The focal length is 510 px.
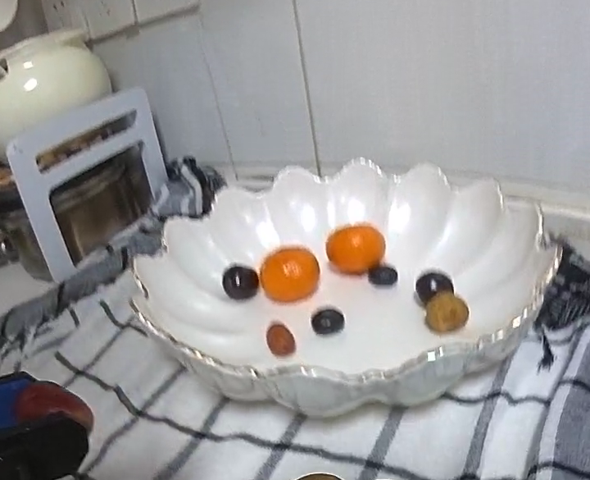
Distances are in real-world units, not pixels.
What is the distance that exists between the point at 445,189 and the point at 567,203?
0.110 metres

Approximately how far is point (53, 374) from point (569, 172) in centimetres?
45.3

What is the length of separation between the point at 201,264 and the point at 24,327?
18.7 cm

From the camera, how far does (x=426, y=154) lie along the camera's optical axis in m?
0.447

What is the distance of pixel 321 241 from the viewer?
0.437m

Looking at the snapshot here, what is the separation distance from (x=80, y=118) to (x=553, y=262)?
42.8cm

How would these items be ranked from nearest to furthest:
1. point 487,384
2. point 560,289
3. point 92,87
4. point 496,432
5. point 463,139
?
point 496,432, point 487,384, point 560,289, point 463,139, point 92,87

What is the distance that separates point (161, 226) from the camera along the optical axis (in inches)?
20.65

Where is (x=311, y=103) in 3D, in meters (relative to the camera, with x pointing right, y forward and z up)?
(0.015, 0.480, 0.133)

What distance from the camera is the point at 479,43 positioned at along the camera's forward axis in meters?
0.376

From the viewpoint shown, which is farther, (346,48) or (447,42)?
(346,48)

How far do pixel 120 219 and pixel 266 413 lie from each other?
0.335m

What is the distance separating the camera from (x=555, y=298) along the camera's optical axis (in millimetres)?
328

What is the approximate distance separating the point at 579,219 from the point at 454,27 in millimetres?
190

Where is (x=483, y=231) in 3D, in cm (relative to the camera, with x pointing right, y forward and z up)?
(14.7, 37.8, 1.1)

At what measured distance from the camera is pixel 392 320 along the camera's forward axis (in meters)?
0.342

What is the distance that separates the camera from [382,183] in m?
0.445

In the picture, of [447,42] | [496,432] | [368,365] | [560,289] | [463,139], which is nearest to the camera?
[496,432]

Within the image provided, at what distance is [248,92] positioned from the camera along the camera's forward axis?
50.7 cm

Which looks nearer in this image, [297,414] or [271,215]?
[297,414]

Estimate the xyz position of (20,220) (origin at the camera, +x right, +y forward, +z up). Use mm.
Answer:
(-283, 472, 34)

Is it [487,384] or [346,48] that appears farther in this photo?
[346,48]

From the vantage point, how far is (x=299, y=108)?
488mm
